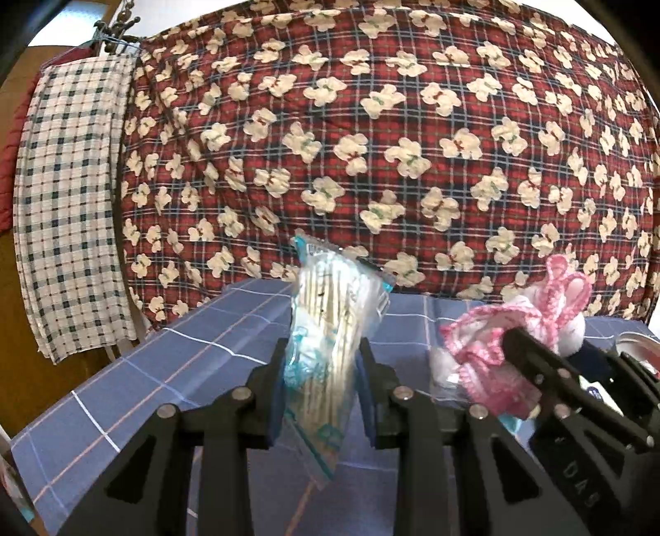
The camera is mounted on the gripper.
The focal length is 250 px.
Point [340, 265] lies at roughly 0.13 meters from the camera.
The camera's distance to point [170, 372] comes out to 0.23 meters.
Comparing how far point [267, 183] and point [399, 367] are from the camera, the nearer is point [399, 367].
The estimated depth of the blue checked tablecloth located at [165, 371] from the camera is 0.24 meters.
The vector from the blue checked tablecloth located at [165, 371] to point [267, 183] has a length of 0.37 meters.
Point [170, 372] and point [340, 265] sit about 0.24 meters from each other.
